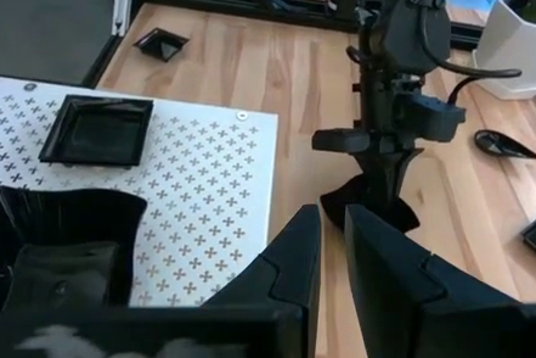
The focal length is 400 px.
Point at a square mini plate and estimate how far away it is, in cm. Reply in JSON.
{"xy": [101, 124], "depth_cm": 28.7}
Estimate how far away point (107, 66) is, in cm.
58.1
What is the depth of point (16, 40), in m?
1.923
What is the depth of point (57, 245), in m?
0.232
